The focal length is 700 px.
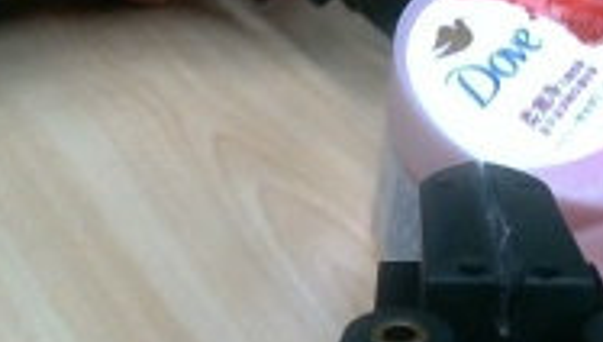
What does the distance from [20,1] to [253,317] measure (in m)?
0.175

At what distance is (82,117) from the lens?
257 millimetres

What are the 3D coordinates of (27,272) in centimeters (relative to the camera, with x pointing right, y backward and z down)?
(-7.7, -21.4, 2.9)

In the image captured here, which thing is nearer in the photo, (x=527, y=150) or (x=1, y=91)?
(x=527, y=150)

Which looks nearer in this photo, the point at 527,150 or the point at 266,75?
the point at 527,150

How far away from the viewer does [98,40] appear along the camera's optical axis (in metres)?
0.286

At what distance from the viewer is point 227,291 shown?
0.210 m

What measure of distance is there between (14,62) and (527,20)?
187 mm

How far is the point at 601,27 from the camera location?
187 millimetres

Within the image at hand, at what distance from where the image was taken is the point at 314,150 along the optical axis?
24.9cm

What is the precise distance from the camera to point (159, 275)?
0.700 ft

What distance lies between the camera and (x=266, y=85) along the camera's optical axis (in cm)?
27.1

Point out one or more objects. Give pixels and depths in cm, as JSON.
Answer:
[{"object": "tub", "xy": [533, 88], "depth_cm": 16.8}]

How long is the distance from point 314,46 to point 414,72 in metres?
0.122

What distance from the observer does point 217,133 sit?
25.3cm

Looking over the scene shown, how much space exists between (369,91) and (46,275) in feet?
0.424

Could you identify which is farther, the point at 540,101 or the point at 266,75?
the point at 266,75

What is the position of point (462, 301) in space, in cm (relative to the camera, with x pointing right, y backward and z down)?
(1.8, -7.5, 1.4)
